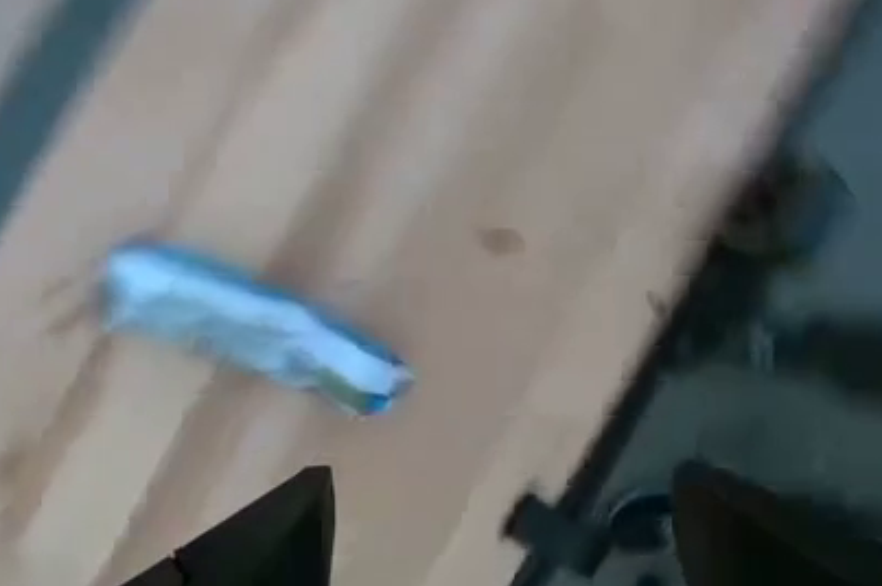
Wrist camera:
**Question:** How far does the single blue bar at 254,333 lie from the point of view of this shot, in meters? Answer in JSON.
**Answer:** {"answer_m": 0.302}

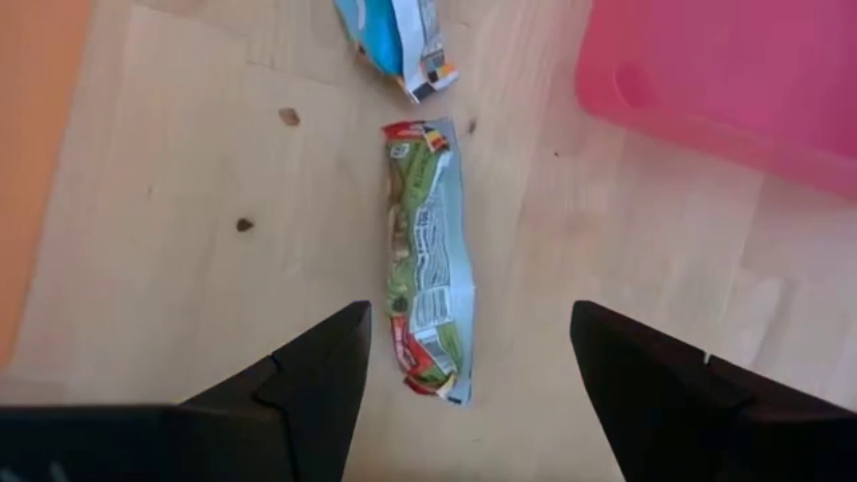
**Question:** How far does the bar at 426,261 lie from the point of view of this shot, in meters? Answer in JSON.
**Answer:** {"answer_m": 0.187}

